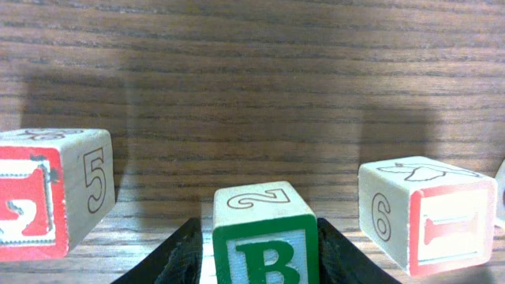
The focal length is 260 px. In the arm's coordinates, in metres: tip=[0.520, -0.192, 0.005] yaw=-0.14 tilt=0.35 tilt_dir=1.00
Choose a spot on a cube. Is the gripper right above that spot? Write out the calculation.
Cube: at (265, 222)
Going straight down, the gripper lands at: (251, 232)
Offset right in the picture ≈ 0.000 m
Offset up in the picture ≈ 0.015 m
Picture right, in the arm's axes = (cos(yaw), sin(yaw)) = (cos(-0.14), sin(-0.14)) = (0.990, -0.140)
Picture up, in the arm's axes = (-sin(yaw), cos(yaw)) = (0.140, 0.990)
Move = offset right × picture right + offset up × picture up = 0.000 × (0.990, -0.140) + 0.015 × (0.140, 0.990) = (0.002, 0.015) m
Goal = tip + move = (0.520, -0.192) + (0.002, 0.015) = (0.522, -0.177) m
Length of the move = √(0.002² + 0.015²) = 0.015 m
Lined up (within 0.02 m)? 0.015 < 0.02, so yes
